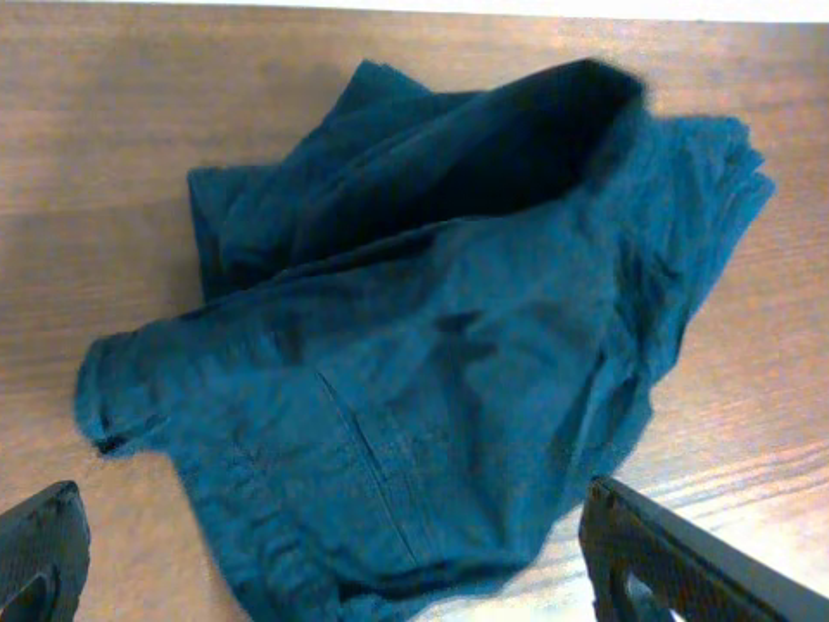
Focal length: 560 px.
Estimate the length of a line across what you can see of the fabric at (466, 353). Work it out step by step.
Actual size: about 31.2 cm
Edge pixels: (193, 197), (631, 447)
Size in pixels = sqrt((631 - 193)^2 + (447 - 197)^2) = 504 px
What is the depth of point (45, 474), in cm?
27.1
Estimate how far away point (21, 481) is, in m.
0.267
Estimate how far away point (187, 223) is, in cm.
33.2
